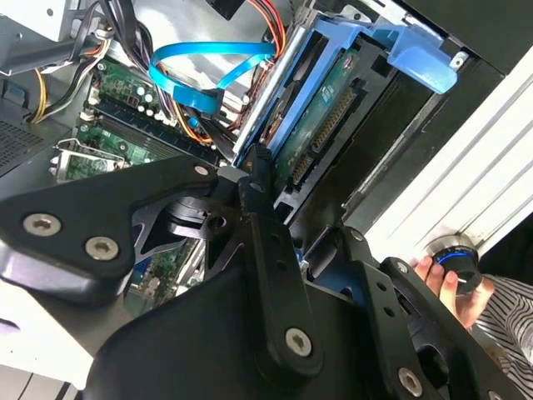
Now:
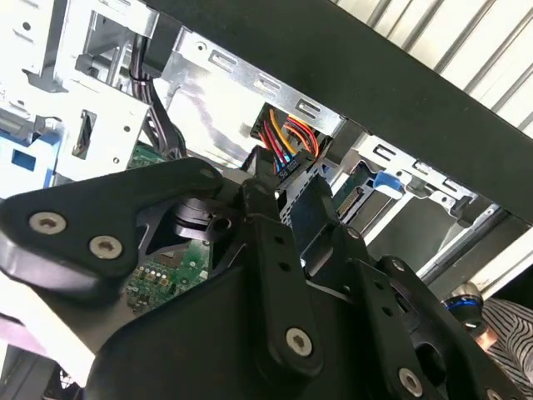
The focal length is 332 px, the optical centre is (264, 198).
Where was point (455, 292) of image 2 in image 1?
[448, 243]
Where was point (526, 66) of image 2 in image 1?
out of view
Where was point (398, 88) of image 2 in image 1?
out of view
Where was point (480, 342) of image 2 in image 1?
[473, 297]
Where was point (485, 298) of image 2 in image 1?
[480, 254]
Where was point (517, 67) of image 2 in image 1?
out of view
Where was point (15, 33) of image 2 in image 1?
out of view
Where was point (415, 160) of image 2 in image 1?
out of view
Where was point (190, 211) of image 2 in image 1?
moved
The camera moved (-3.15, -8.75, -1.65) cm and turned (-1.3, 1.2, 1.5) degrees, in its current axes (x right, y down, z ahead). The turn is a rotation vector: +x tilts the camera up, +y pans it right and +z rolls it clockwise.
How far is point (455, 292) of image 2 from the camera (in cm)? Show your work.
In image 1: (448, 243)
Lens distortion: small
Corrected for the turn = (448, 243) rotated by (1.3, -1.2, -1.5) degrees = (440, 230)
Parallax in y = 230 − 292 = -62 px
Pixels from centre = 230 − 198 = 32 px
Depth = (focal length × move down − pixels from centre × move ahead) ÷ parallax = (332 × (-8.75) − 32 × (-1.65)) ÷ (-62) = (-2905 − (-52.8)) ÷ (-62) = -2852.2 ÷ (-62) = 46.0 cm
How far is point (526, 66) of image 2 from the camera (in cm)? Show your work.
In image 1: out of view, so can't triangulate
Depth by eye ≈ 31.0 cm
